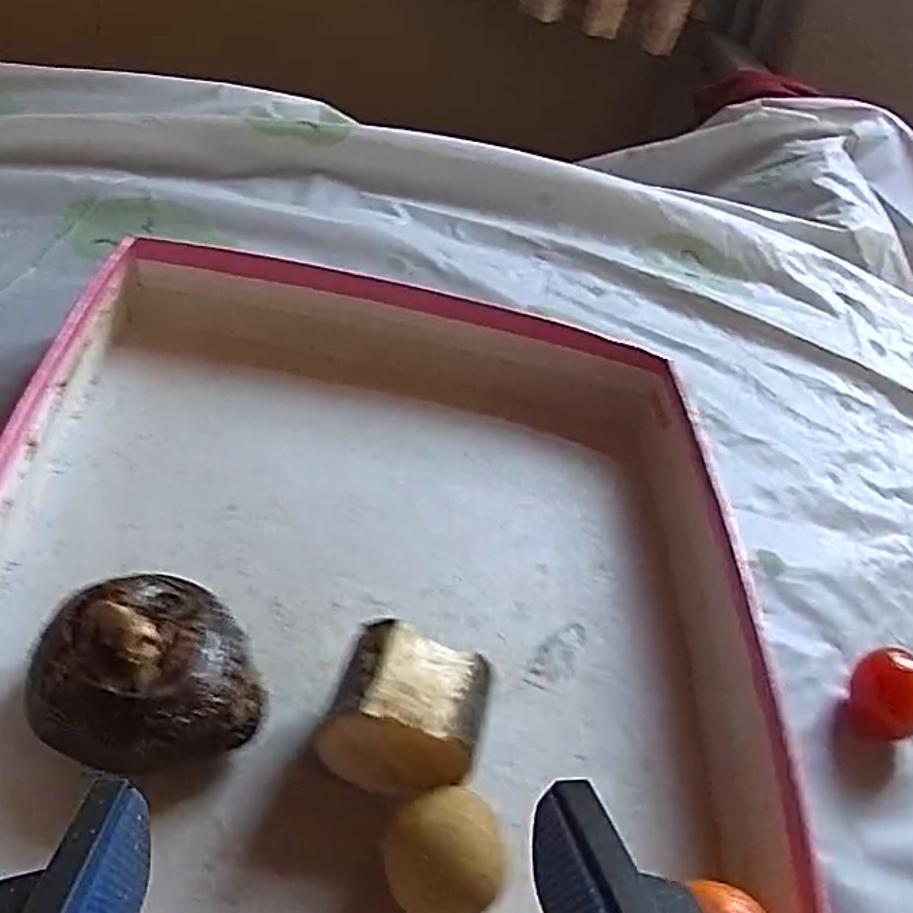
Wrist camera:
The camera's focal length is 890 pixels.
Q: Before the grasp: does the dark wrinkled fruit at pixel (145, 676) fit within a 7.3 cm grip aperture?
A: yes
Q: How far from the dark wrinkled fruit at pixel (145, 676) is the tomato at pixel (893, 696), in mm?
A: 203 mm
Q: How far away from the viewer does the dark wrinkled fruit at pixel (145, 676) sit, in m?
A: 0.165 m
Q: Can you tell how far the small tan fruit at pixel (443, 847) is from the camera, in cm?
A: 15.8 cm
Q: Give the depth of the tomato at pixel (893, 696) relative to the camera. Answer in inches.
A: 8.6 in
